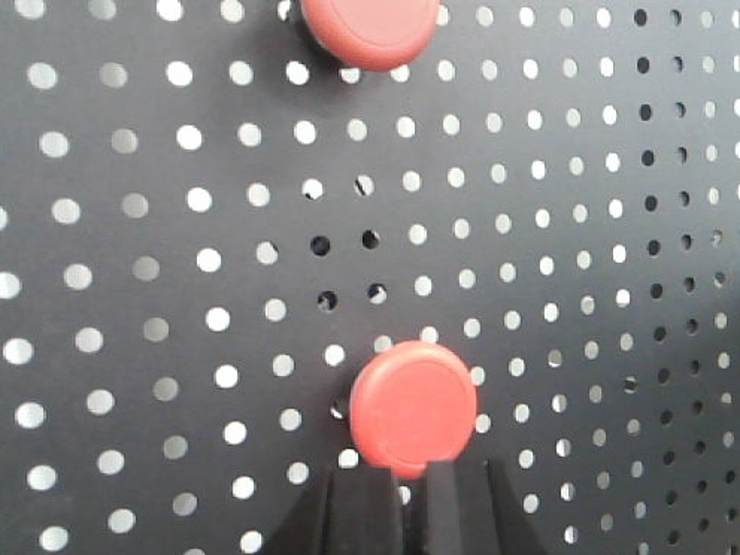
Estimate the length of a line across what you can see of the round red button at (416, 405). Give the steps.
Real size ≈ 3.8 cm
Edges: (353, 436), (471, 379)
Size in the image = √((471 - 353)² + (436 - 379)²) = 131 px
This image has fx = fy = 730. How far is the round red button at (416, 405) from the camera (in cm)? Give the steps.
Depth = focal length × real size / size in the image = 730 × 3.8 / 131 = 21.2 cm
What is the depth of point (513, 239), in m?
0.24
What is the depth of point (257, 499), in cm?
21.2
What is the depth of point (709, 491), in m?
0.29
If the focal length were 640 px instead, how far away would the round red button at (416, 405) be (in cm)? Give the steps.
Depth = focal length × real size / size in the image = 640 × 3.8 / 131 = 18.6 cm
